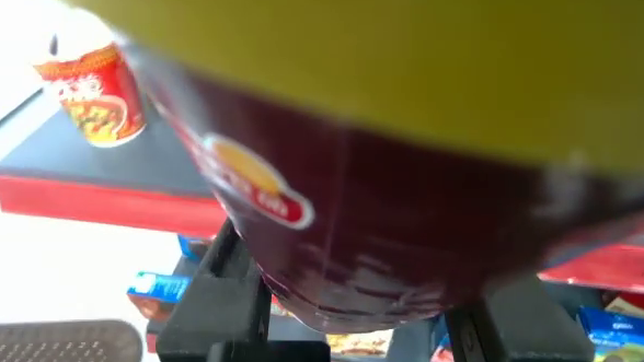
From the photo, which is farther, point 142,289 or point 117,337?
point 142,289

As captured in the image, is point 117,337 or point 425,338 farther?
point 425,338

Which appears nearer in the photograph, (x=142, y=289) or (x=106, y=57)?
(x=106, y=57)

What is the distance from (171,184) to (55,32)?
0.527 ft

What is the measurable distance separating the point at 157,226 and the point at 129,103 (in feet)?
0.42

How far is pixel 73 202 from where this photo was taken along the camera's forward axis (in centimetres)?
36.1

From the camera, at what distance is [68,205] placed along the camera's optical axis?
1.190 feet

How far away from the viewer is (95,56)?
32.3 cm

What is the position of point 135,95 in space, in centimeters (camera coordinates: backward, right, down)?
(-37.6, -19.2, -8.8)

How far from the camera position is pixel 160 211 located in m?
0.35

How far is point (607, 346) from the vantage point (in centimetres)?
53.1

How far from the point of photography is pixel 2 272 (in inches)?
45.02

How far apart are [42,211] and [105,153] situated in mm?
89

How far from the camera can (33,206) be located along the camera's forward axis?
37.1cm

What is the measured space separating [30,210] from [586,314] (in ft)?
2.44

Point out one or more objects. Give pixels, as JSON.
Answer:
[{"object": "maroon chips can", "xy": [410, 207]}]

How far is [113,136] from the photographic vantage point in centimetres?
37.5

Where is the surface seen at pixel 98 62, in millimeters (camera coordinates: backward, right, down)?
(-326, -199, -105)
